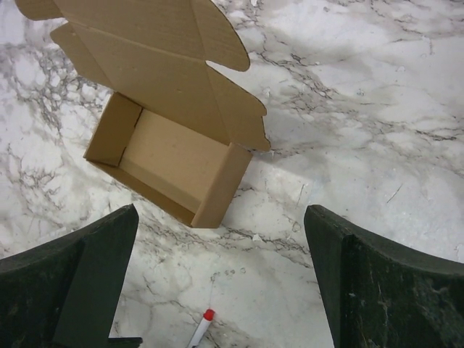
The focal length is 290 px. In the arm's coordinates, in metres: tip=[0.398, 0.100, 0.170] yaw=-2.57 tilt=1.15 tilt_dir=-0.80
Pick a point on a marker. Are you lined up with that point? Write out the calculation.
Marker: pixel (206, 319)
Spot straight below the gripper: (285, 224)
Offset right in the image ≈ -0.086 m
Offset up in the image ≈ -0.096 m
Image right, in the arm's axes = (cos(yaw), sin(yaw)) = (cos(-2.57), sin(-2.57)) = (-0.841, -0.541)
Image up, in the arm's axes = (-sin(yaw), cos(yaw)) = (0.541, -0.841)
Move = offset right * image right + offset up * image up = -0.086 * (-0.841, -0.541) + (-0.096) * (0.541, -0.841) = (0.020, 0.127) m
Goal = tip + move = (0.398, 0.100) + (0.020, 0.127) = (0.418, 0.227) m
Distance to move = sqrt(0.020^2 + 0.127^2) = 0.129 m
Lined up (within 0.02 m)? 0.129 >= 0.02, so no
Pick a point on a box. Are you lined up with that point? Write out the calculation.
Box: pixel (184, 166)
Spot straight below the gripper: (285, 224)
Offset right in the image ≈ -0.119 m
Offset up in the image ≈ 0.072 m
Image right, in the arm's axes = (cos(yaw), sin(yaw)) = (cos(-2.57), sin(-2.57)) = (-0.841, -0.541)
Image up, in the arm's axes = (-sin(yaw), cos(yaw)) = (0.541, -0.841)
Move = offset right * image right + offset up * image up = -0.119 * (-0.841, -0.541) + 0.072 * (0.541, -0.841) = (0.139, 0.004) m
Goal = tip + move = (0.398, 0.100) + (0.139, 0.004) = (0.537, 0.104) m
Distance to move = sqrt(0.139^2 + 0.004^2) = 0.139 m
Lined up (within 0.02 m)? 0.139 >= 0.02, so no
